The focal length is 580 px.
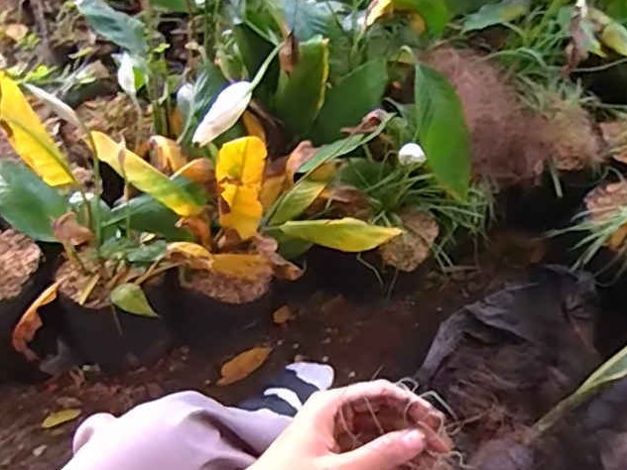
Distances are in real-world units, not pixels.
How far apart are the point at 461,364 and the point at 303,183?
1.203 ft

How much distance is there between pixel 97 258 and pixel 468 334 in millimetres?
550

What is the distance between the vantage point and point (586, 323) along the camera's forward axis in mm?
845

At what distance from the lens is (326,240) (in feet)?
2.496

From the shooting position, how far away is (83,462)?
384 mm

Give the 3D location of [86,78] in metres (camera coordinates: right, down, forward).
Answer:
(-0.432, -0.297, 1.154)

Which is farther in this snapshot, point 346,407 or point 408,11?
point 408,11

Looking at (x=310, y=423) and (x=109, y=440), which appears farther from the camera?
(x=109, y=440)

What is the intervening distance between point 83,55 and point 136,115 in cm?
27.1

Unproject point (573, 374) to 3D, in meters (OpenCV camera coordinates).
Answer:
(0.396, 0.212, 0.848)

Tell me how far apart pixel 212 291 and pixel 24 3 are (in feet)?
2.855

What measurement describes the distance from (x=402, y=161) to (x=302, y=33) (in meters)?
0.236

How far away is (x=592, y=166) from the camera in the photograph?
853 millimetres

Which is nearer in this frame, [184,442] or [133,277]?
[184,442]

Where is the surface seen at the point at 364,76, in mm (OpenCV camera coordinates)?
(70, -214, 797)

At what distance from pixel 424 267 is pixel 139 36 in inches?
21.05

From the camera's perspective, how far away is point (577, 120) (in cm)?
87.2

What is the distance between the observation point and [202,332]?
89.8 centimetres

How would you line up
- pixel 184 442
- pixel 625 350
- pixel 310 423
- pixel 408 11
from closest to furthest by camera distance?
pixel 310 423 < pixel 184 442 < pixel 625 350 < pixel 408 11

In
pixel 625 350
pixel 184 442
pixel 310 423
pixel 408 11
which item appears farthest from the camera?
pixel 408 11

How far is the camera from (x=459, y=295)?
36.55 inches

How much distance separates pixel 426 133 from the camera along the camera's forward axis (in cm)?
72.5

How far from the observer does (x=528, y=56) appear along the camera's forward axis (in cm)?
91.8
